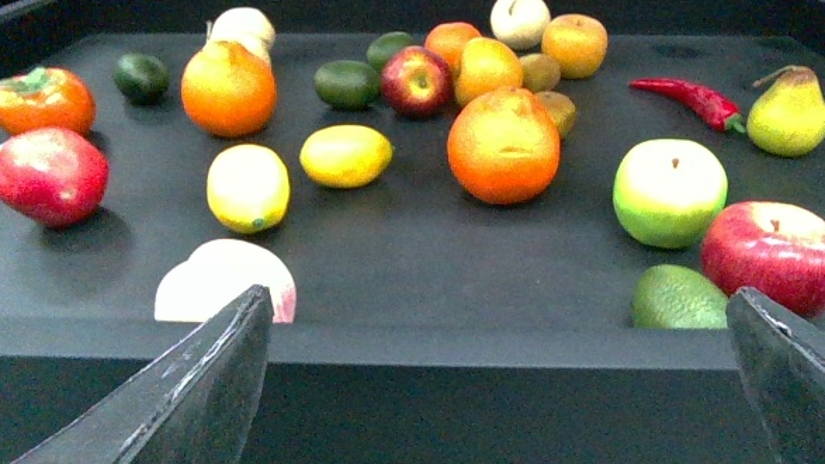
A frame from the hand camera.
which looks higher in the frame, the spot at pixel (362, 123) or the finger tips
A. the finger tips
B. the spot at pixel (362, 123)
B
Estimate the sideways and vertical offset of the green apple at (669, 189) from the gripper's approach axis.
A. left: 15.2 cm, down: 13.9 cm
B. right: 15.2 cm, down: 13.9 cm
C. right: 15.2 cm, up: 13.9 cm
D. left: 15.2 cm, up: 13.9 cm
B
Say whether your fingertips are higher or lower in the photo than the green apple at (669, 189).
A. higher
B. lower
B
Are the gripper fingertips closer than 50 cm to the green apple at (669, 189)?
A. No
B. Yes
B
